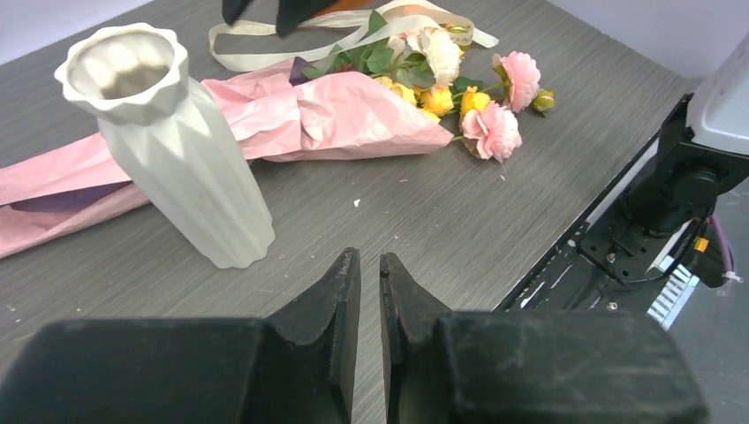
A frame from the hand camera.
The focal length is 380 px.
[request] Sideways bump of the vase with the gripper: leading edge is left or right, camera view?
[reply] left
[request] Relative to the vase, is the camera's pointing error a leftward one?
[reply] no
